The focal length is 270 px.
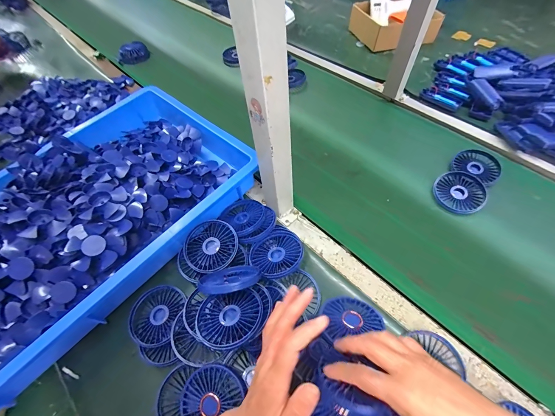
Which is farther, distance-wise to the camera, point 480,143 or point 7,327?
point 480,143

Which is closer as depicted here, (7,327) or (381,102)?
(7,327)

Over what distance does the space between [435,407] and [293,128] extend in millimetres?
565

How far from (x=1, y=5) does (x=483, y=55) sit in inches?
67.81

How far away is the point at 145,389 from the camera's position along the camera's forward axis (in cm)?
38.9

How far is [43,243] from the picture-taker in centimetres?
40.1

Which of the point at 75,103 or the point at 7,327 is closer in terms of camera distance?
the point at 7,327

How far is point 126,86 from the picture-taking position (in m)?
0.75

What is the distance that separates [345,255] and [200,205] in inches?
10.13

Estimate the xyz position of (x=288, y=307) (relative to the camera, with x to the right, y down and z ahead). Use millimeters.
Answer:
(12, 110, 297)

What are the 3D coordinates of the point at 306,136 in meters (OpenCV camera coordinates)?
(0.068, -0.168, 0.633)

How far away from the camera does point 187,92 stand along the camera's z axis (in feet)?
3.71

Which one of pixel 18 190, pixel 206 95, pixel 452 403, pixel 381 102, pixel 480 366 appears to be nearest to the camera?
pixel 452 403

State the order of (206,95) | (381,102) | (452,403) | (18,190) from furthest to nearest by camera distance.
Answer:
(206,95) → (381,102) → (18,190) → (452,403)

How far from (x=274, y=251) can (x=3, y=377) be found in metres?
0.38

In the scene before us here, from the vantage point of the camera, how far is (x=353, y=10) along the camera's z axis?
31.42 inches

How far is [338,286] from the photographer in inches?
16.70

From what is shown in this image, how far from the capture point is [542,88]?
0.58m

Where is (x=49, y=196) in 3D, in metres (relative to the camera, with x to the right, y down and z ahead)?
(-0.368, -0.019, 0.435)

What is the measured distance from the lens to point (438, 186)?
1.682 feet

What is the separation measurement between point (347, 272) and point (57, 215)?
47.3cm

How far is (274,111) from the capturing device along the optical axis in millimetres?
318

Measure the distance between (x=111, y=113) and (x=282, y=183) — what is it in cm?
44.0
